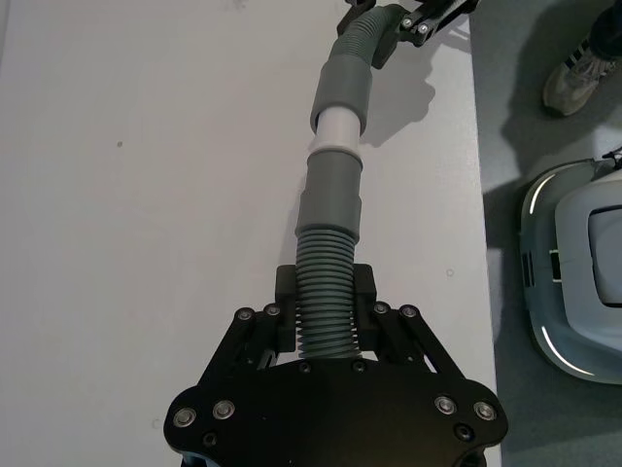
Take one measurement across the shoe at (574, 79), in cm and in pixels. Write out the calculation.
Physical size ≈ 10.0 cm
Opposite edges: (558, 66), (592, 94)
Apparent size = sqrt((592 - 558)^2 + (94 - 66)^2) = 44 px
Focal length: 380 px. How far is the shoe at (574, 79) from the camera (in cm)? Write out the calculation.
Distance from the camera = focal length * physical size / apparent size = 380 * 10.0 / 44 = 86.4 cm
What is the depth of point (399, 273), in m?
0.27
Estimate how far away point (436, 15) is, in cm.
21.2
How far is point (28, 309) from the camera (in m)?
0.31
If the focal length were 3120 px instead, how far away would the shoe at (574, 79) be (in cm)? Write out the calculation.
Distance from the camera = focal length * physical size / apparent size = 3120 * 10.0 / 44 = 709.1 cm
